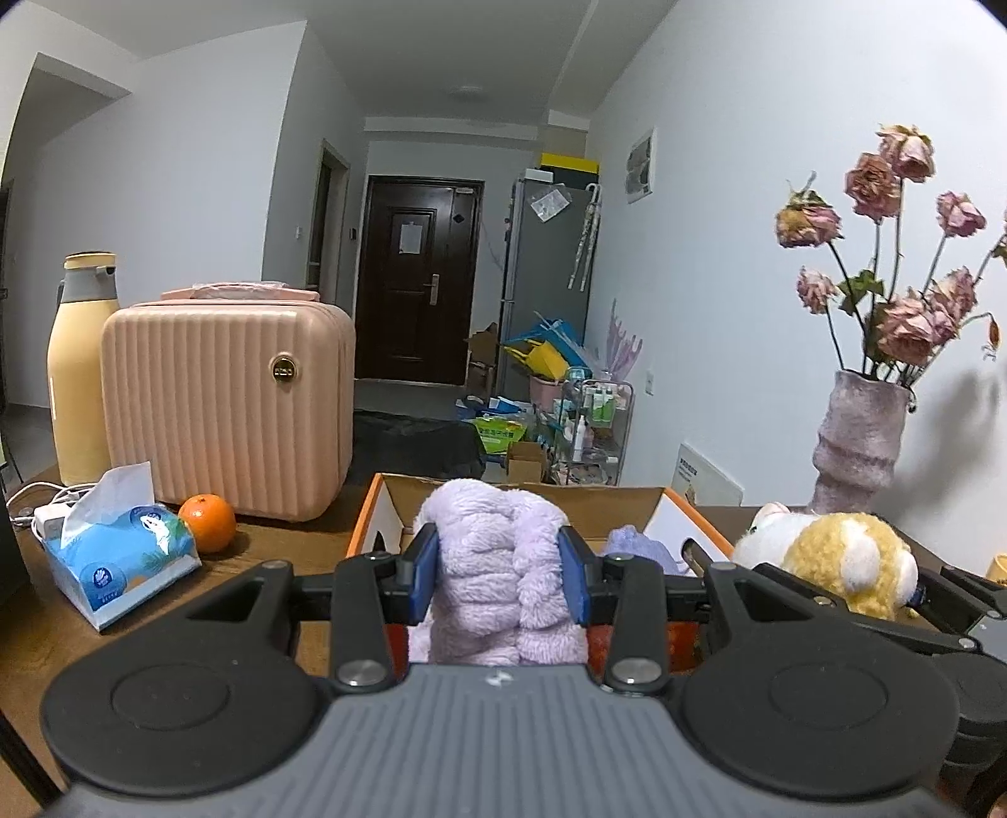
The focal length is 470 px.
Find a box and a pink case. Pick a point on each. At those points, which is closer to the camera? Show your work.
Box: pixel (526, 458), depth ≈ 231.4 cm
Pink case: pixel (236, 396), depth ≈ 42.3 cm
Comparison: 42.3 < 231.4
Closer to the camera: pink case
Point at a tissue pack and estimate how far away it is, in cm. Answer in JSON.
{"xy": [113, 566], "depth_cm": 26.7}
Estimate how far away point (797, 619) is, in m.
0.074
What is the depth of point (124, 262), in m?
2.184
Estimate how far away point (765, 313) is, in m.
1.110
